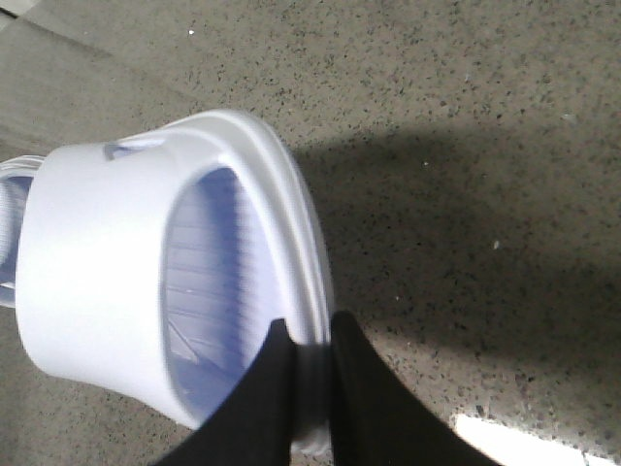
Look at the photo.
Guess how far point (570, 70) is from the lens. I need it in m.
0.21
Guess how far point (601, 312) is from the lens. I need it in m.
0.18
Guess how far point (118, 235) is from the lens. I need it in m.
0.13
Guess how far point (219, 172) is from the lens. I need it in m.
0.13
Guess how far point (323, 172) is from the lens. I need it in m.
0.29
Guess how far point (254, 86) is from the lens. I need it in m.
0.35
